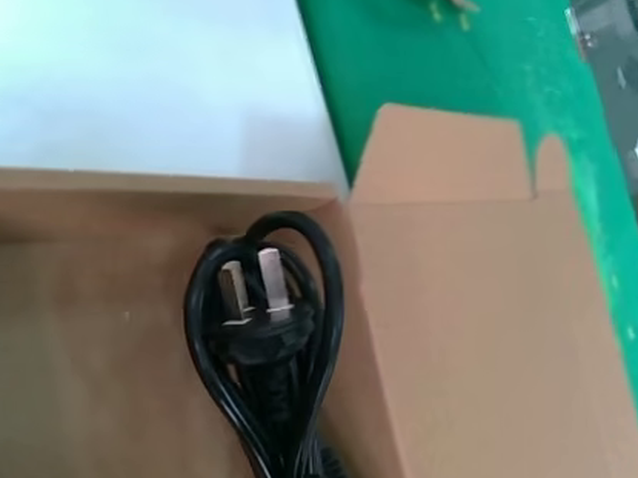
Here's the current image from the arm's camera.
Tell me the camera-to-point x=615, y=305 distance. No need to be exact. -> ~0.65 metres.
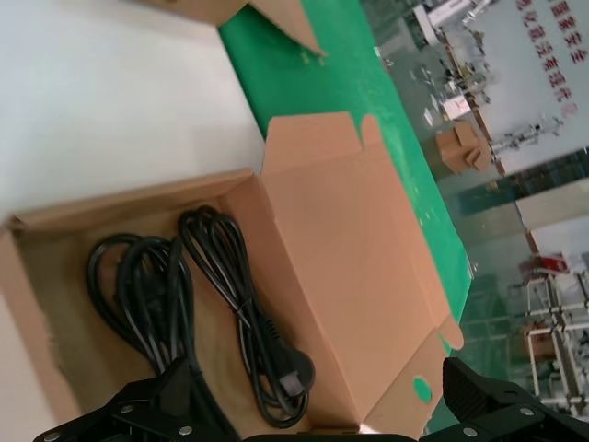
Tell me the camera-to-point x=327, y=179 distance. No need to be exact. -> ~0.38 metres.
